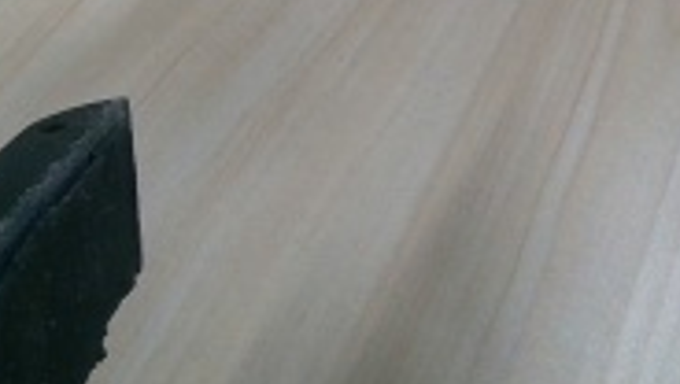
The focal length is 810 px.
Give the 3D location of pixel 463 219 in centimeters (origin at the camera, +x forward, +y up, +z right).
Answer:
(16.1, -0.5, 2.5)

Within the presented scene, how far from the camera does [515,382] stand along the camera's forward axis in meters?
0.150

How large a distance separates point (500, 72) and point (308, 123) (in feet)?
0.147

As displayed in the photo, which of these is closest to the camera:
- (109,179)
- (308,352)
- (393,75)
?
(109,179)

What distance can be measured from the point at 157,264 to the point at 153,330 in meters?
0.012

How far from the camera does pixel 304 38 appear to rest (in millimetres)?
173

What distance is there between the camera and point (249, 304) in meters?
0.149

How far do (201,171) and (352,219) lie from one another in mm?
31

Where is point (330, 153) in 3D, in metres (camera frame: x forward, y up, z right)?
(0.163, 0.008, -0.002)

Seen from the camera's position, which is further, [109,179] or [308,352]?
[308,352]

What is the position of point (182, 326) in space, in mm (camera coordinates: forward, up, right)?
(146, -23, -28)

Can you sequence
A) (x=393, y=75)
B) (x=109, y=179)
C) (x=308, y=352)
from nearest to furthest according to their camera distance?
(x=109, y=179) → (x=308, y=352) → (x=393, y=75)

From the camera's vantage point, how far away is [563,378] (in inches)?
5.94

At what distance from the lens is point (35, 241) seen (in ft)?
0.235

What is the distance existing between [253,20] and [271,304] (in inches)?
2.47

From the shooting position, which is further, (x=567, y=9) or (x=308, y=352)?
(x=567, y=9)

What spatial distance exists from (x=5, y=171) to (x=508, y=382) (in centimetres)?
10.2

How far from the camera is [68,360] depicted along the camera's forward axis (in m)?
0.079

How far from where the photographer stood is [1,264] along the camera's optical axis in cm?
6.7

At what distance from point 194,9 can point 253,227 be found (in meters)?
0.052

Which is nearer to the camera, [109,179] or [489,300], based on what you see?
[109,179]

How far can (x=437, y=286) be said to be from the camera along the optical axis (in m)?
0.155

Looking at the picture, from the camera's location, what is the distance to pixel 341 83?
0.556ft
